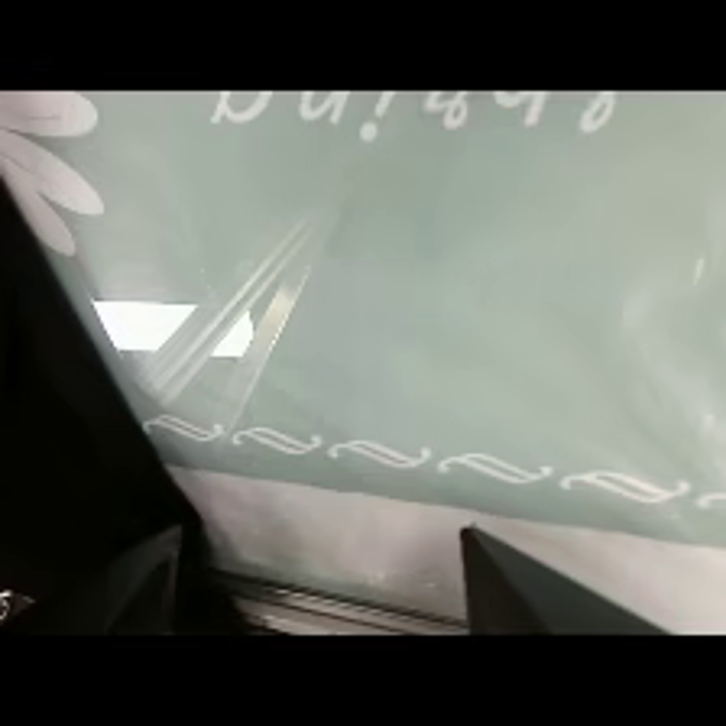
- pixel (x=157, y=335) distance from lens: 9.8 in
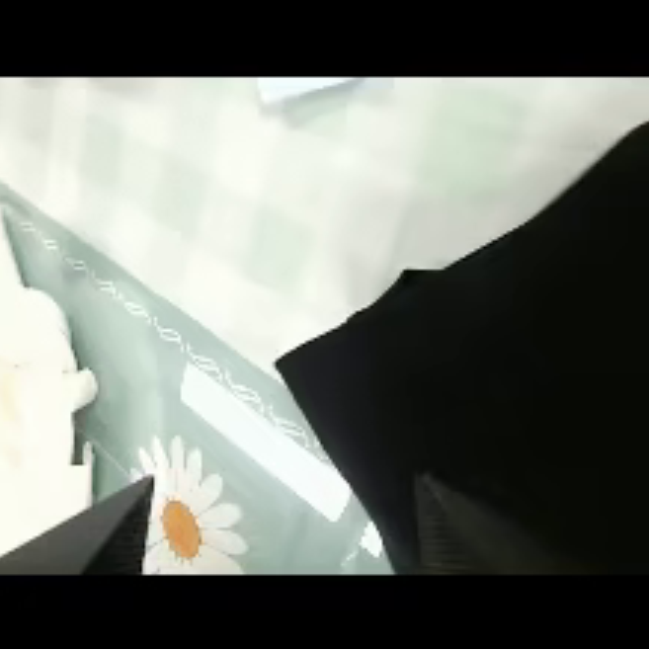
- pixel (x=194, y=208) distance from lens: 14.6 in
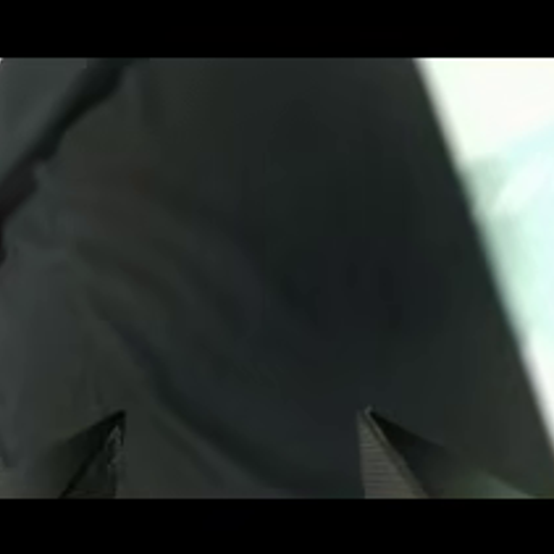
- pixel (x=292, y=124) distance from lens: 11.6 in
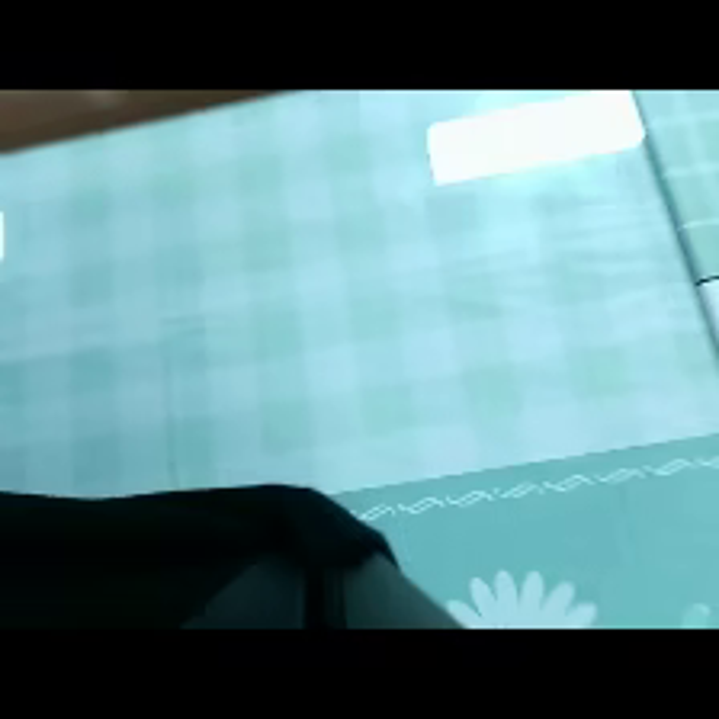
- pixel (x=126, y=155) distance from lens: 27.2 in
